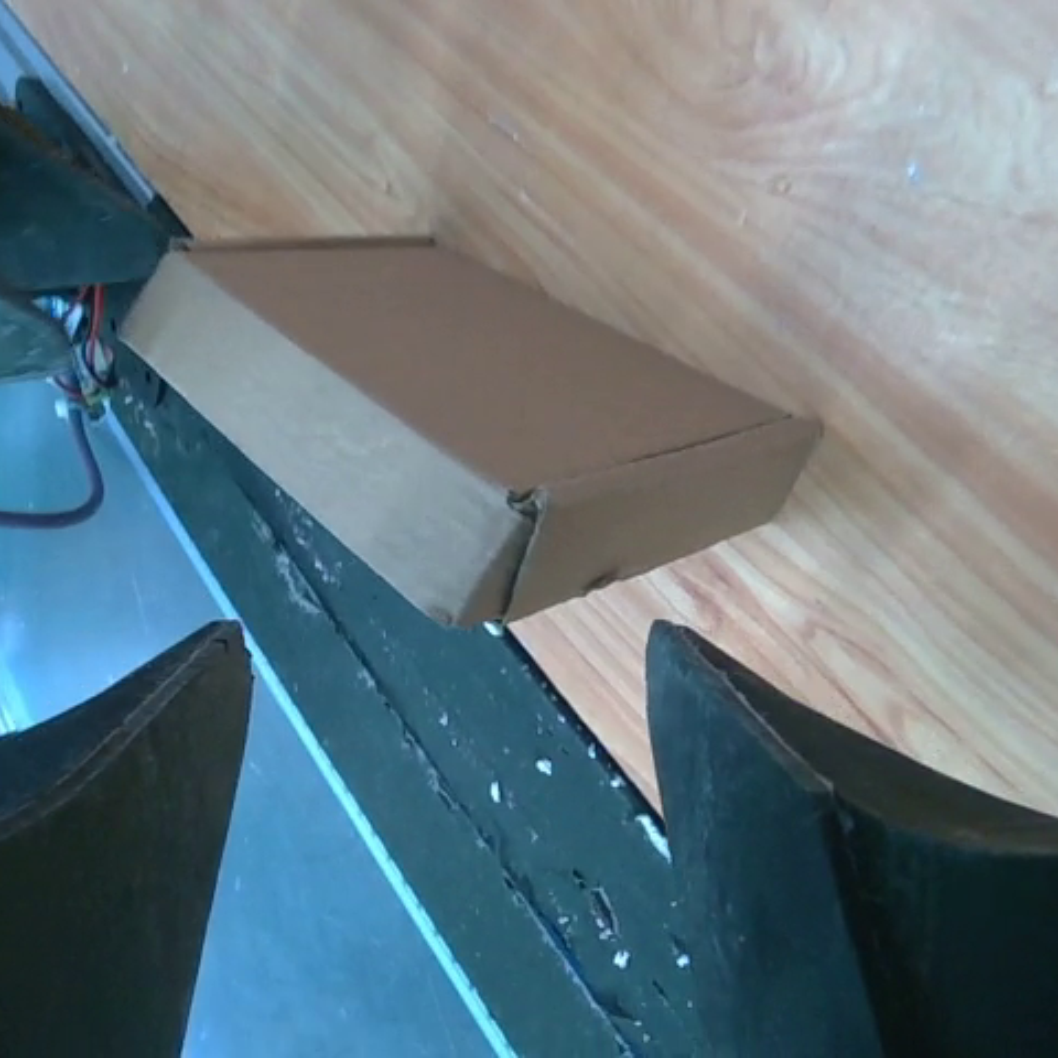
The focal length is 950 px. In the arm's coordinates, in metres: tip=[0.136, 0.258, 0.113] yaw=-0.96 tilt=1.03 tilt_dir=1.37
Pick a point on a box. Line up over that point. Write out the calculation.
Box: pixel (512, 452)
Going straight down, the gripper lands at: (472, 621)
Offset right in the image ≈ -0.002 m
Offset up in the image ≈ 0.027 m
Image right, in the arm's axes = (cos(yaw), sin(yaw)) = (cos(-0.96), sin(-0.96)) = (0.574, -0.819)
Image up, in the arm's axes = (-sin(yaw), cos(yaw)) = (0.819, 0.574)
Move = offset right × image right + offset up × image up = -0.002 × (0.574, -0.819) + 0.027 × (0.819, 0.574) = (0.021, 0.017) m
Goal = tip + move = (0.136, 0.258) + (0.021, 0.017) = (0.157, 0.275) m
Length of the move = √(0.021² + 0.017²) = 0.027 m
Lined up before moving (within 0.02 m)? 0.027 ≥ 0.02, so no
